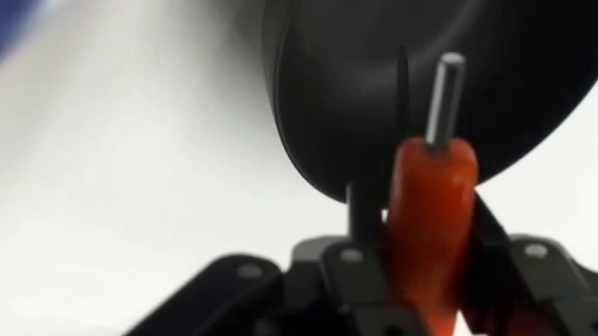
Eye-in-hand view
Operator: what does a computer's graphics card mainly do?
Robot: it renders images and video for the display.
Operator: The spot at (x=345, y=12): how much farther than the spot near (x=431, y=209)? Tell me briefly.
Robot: About 19.4 centimetres further away.
Operator: Find the distance between the spot near (x=431, y=209) and the spot at (x=211, y=159). Tell me briefly.
Robot: approx 22.5 centimetres
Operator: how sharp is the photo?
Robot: pretty soft and blurry
Operator: Depth of the spot at (x=211, y=159) from the viewer? Tell me briefly.
Robot: 35.1 centimetres.
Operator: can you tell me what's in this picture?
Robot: a black gripper is at the bottom by an orange-red object with a metal tip, with a rounded black container behind it on a white surface.
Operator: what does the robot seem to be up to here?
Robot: handling an orange-red object near a black container
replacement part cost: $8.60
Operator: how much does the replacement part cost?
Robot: the replacement part costs $8.60.
